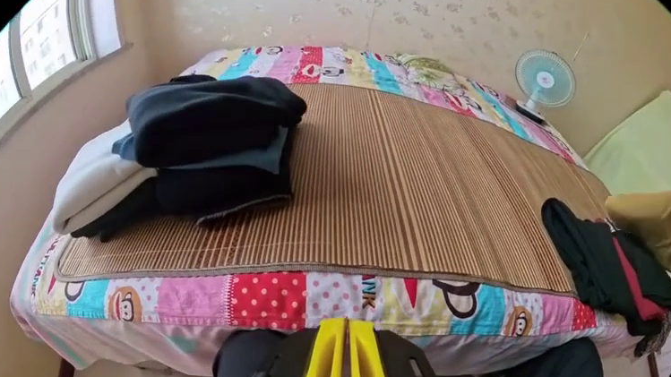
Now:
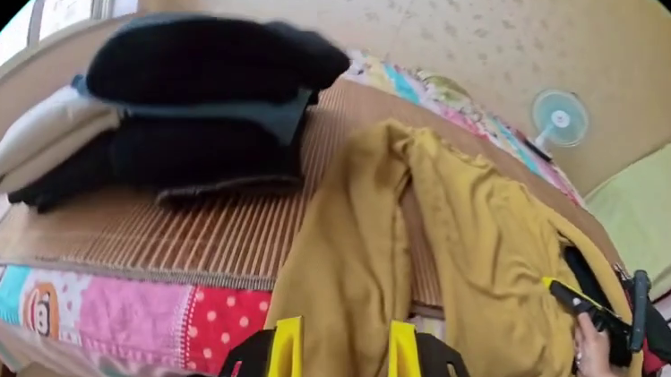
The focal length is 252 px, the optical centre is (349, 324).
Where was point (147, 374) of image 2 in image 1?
[205, 335]
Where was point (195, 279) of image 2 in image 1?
[232, 270]
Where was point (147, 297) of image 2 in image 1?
[203, 285]
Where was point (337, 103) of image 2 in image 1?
[319, 113]
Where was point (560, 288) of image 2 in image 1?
moved
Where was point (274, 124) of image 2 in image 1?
[264, 164]
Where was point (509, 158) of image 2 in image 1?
[493, 131]
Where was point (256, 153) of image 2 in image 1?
[257, 183]
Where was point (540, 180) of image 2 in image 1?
[529, 146]
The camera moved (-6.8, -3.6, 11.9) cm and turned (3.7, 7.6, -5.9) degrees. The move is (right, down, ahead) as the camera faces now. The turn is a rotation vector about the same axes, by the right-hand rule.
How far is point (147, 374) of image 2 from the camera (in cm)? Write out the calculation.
In image 1: (205, 335)
Lens distortion: too large to triangulate
Estimated depth ≈ 19.8 cm
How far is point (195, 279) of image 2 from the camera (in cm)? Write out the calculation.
In image 1: (232, 270)
Lens distortion: too large to triangulate
Estimated depth ≈ 19.7 cm
